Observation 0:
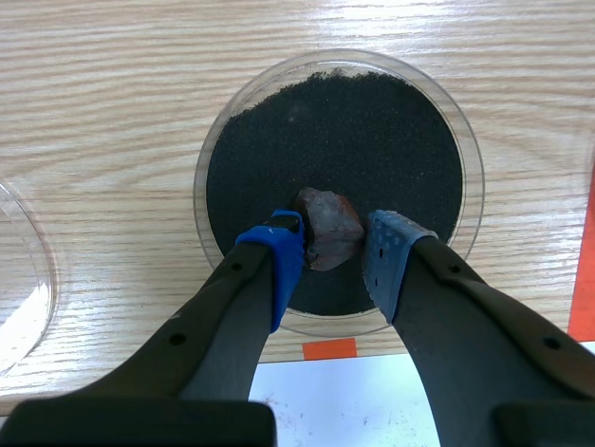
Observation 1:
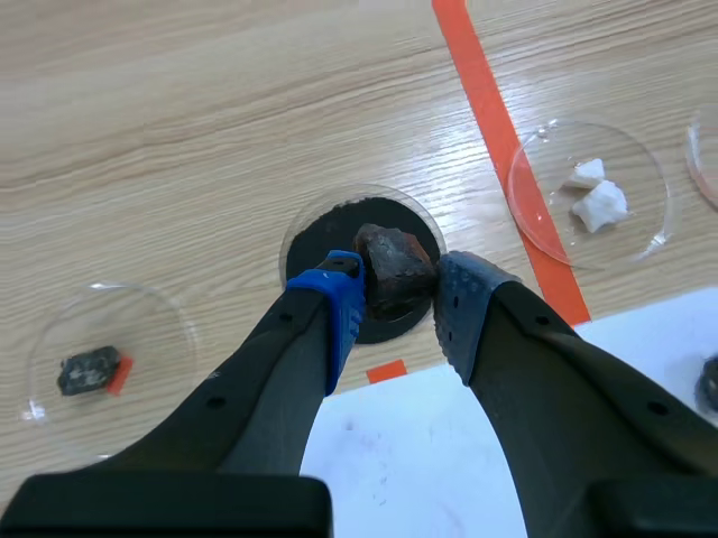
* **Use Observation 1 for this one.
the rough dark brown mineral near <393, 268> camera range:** 0.137 metres
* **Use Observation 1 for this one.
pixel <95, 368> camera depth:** 0.220 metres
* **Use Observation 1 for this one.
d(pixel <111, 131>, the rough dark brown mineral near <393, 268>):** 0.234 metres
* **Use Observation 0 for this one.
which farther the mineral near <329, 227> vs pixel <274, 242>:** the mineral near <329, 227>
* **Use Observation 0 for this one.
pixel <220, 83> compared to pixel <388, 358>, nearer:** pixel <220, 83>
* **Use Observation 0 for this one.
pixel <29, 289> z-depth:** 0.133 metres
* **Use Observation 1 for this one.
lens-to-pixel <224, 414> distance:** 0.074 metres
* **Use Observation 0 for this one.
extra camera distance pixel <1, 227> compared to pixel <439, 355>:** 0.026 metres
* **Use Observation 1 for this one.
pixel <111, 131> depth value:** 0.275 metres
